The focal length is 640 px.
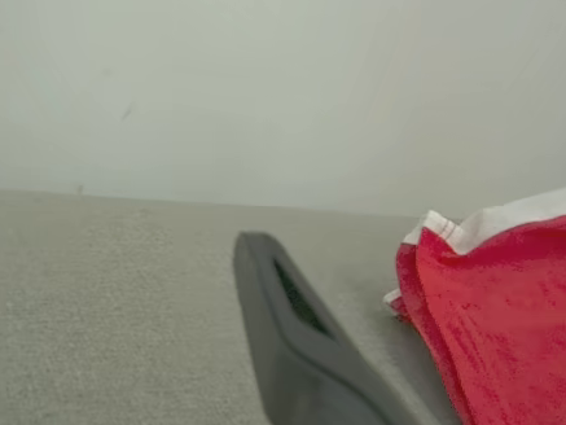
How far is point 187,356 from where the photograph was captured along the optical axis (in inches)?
11.49

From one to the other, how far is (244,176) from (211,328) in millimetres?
434

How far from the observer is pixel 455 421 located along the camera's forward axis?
33.7 cm

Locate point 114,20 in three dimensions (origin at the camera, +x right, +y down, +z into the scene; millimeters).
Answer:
(-152, -180, 568)

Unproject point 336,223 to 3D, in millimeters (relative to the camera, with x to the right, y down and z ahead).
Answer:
(37, 8, 517)

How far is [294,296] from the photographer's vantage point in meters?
0.10

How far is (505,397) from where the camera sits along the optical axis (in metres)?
0.33

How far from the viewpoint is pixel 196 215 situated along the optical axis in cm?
44.4

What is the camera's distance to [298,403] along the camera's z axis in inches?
3.35

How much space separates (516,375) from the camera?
335mm

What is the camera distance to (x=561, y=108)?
0.96 meters

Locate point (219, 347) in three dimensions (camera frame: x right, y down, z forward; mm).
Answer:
(-30, 64, 307)

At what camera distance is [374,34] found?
2.413 ft
